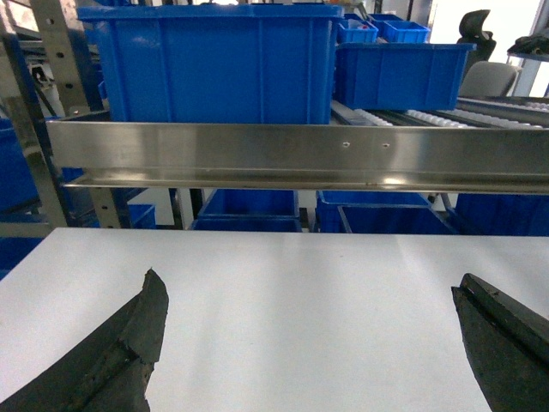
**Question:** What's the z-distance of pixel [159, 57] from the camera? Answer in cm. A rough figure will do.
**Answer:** Measured from the camera, pixel [159, 57] is 47 centimetres away.

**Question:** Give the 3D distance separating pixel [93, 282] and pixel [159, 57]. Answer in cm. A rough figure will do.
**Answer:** The segment joining pixel [93, 282] and pixel [159, 57] has a length of 33 centimetres.

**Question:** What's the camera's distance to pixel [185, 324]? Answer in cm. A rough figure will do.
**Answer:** Pixel [185, 324] sits 42 centimetres from the camera.

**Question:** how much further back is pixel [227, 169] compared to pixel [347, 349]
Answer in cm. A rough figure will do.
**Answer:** From the viewpoint, pixel [227, 169] is farther than pixel [347, 349] by approximately 13 centimetres.

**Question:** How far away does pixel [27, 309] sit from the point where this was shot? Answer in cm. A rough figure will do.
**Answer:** The depth of pixel [27, 309] is 45 centimetres.

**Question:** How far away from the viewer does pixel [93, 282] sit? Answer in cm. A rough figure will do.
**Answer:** From where the picture was taken, pixel [93, 282] is about 49 centimetres away.

